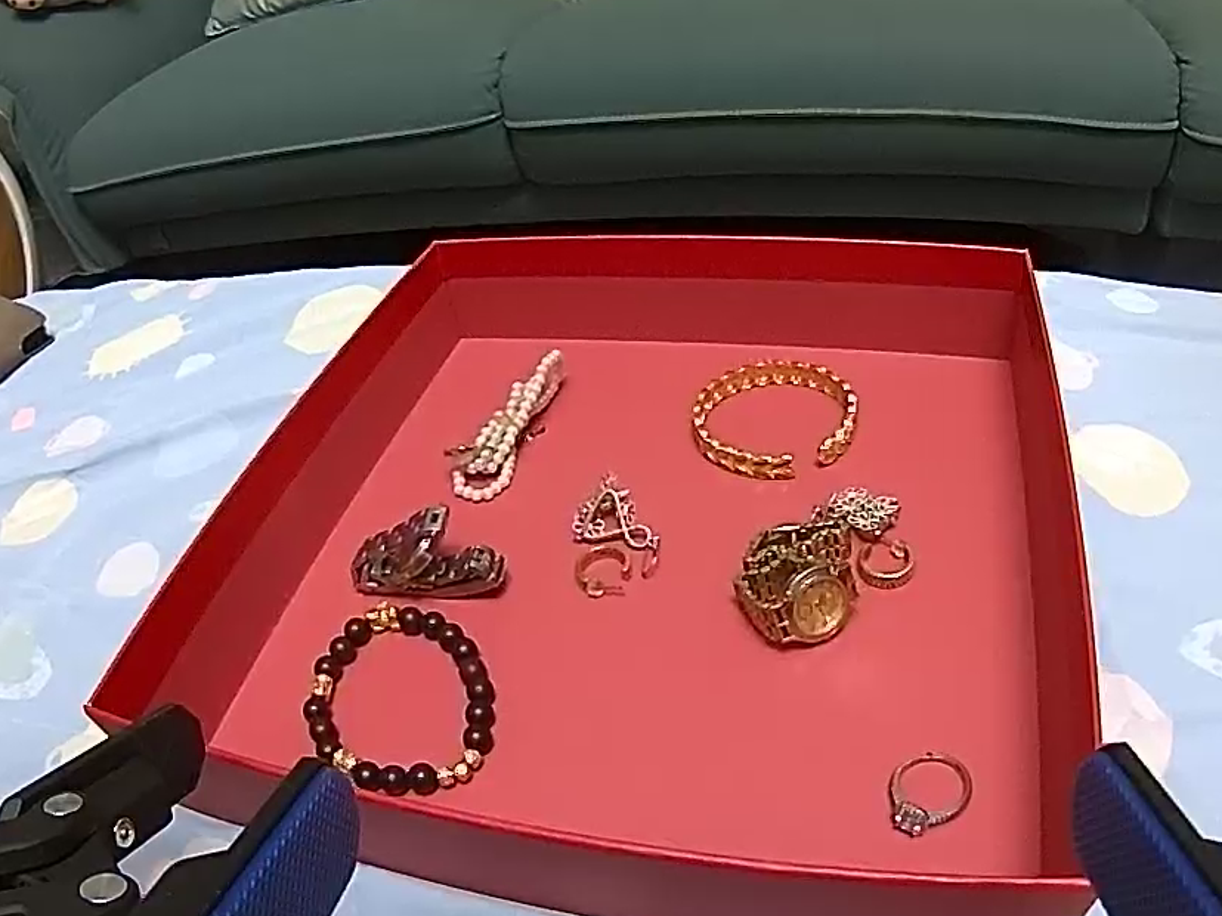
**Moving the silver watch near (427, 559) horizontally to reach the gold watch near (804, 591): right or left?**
right

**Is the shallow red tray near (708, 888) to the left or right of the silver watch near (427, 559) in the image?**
right

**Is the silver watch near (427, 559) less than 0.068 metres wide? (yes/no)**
yes

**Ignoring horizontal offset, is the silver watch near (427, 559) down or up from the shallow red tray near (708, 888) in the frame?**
up

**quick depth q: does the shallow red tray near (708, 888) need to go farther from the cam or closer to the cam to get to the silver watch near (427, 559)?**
farther

